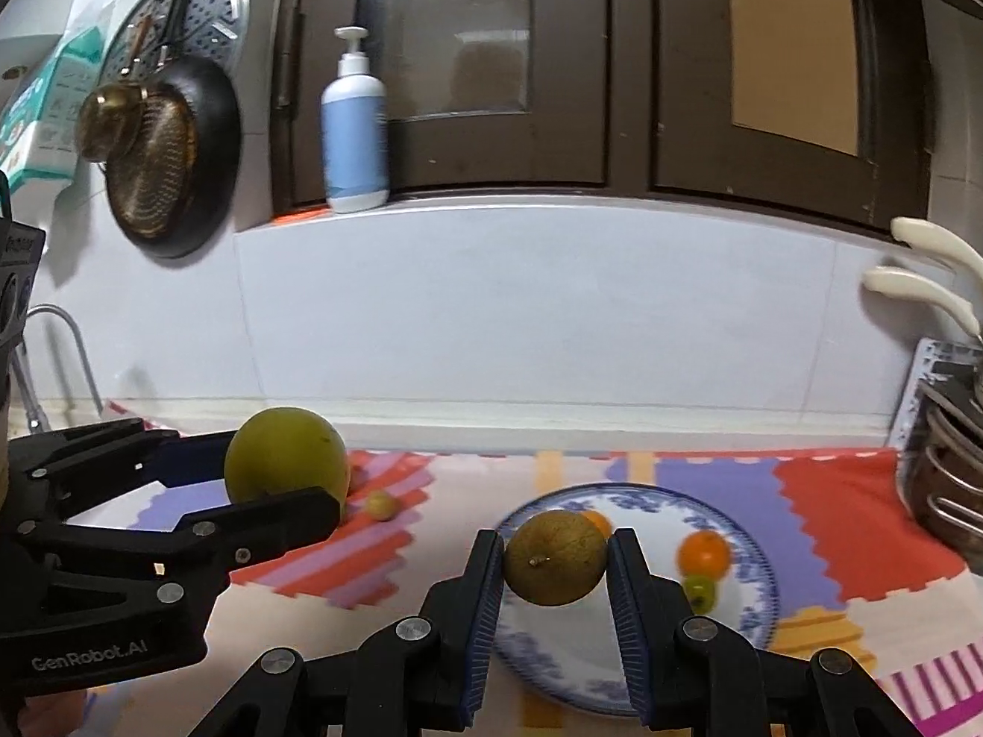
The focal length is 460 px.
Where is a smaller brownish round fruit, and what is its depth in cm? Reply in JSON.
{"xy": [556, 566], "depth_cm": 10.2}
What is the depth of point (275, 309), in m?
0.394
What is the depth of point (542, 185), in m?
0.405
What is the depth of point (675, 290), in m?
0.384
